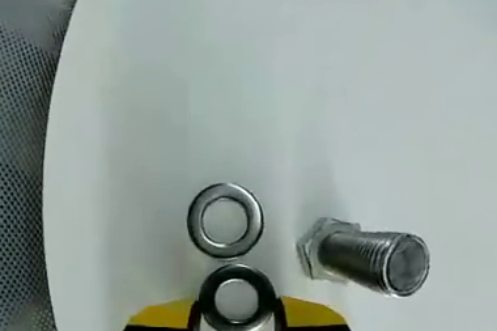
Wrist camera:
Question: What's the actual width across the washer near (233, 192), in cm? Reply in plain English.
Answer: A grasp on the washer near (233, 192) requires a jaw opening of about 3.6 cm.

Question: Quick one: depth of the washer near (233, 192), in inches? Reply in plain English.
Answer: The washer near (233, 192) sits 5.3 in from the camera.

